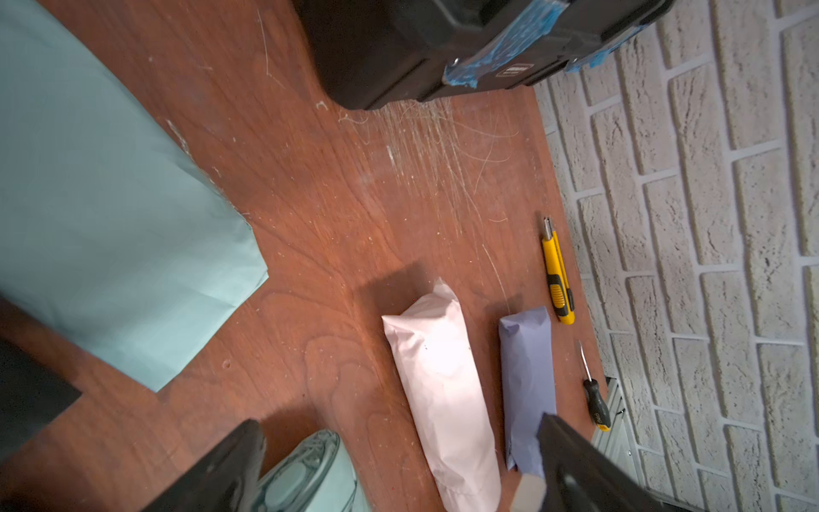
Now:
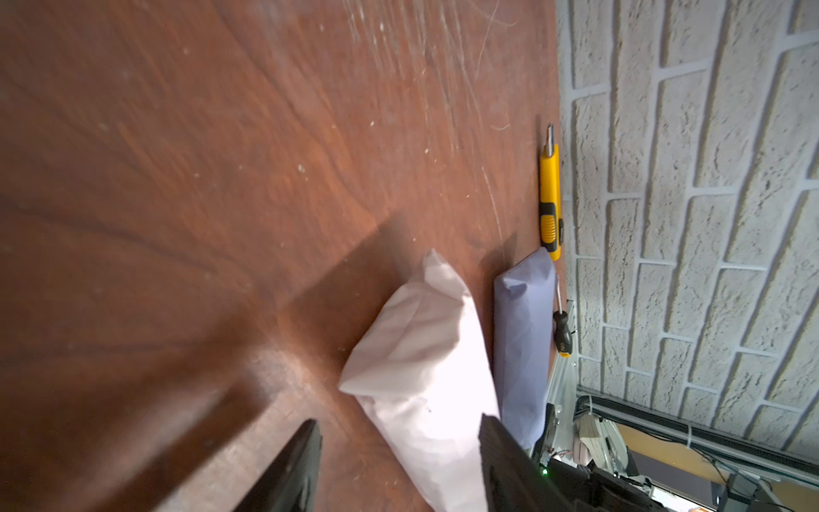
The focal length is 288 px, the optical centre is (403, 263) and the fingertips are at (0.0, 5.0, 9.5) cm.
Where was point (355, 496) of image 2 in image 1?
[384, 432]
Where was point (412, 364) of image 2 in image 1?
[418, 318]
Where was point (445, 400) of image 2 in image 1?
[434, 350]
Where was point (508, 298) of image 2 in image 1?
[507, 336]
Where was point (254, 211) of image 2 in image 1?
[350, 255]
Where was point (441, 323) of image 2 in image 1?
[438, 308]
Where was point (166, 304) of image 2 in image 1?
[316, 284]
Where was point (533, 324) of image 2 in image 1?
[529, 359]
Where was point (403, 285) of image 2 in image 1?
[421, 296]
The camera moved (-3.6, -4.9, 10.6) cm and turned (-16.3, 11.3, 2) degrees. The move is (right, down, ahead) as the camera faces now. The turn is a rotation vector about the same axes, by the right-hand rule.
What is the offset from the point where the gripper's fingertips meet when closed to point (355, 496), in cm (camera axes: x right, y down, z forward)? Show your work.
In image 1: (384, 432)
Lens distortion: small
Corrected for the turn = (384, 432) rotated by (16.3, -11.3, -2) degrees = (335, 340)
Shift in y = 340 - 496 = -156 px
Pixels from centre = 340 - 263 = 77 px
Depth = (focal length * move down - pixels from centre * move ahead) / shift = (288 * (-4.9) - 77 * 10.6) / (-156) = (-1411.2 - 816.2) / (-156) = -2227.4 / (-156) = 14.3 cm
Right of the camera ≈ -2.4 cm
Down from the camera ≈ 10.8 cm
From the fingertips = (right, down, depth) - fingertips = (-2.4, 10.8, 14.3) - (0.0, 5.0, 9.5) = (-2.4, 5.8, 4.8) cm
Would closing now pinch that exact spot? no
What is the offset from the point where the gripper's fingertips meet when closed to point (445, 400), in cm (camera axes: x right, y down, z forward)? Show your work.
In image 1: (434, 350)
Lens distortion: small
Corrected for the turn = (434, 350) rotated by (16.3, -11.3, -2) degrees = (378, 265)
Shift in y = 265 - 400 = -135 px
Pixels from centre = 265 - 263 = 2 px
Depth = (focal length * move down - pixels from centre * move ahead) / shift = (288 * (-4.9) - 2 * 10.6) / (-135) = (-1411.2 - 21.2) / (-135) = -1432.4 / (-135) = 10.6 cm
Right of the camera ≈ 1.6 cm
Down from the camera ≈ 4.7 cm
From the fingertips = (right, down, depth) - fingertips = (1.6, 4.7, 10.6) - (0.0, 5.0, 9.5) = (1.6, -0.3, 1.1) cm
Would closing now pinch that exact spot? maybe
